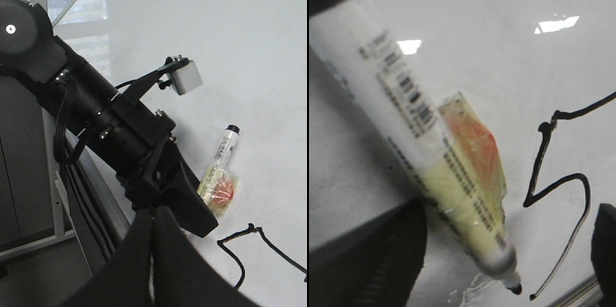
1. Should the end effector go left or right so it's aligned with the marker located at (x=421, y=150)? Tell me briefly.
Looks like left.
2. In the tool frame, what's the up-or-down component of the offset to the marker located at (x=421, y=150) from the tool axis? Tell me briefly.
Just 3.6 centimetres up.
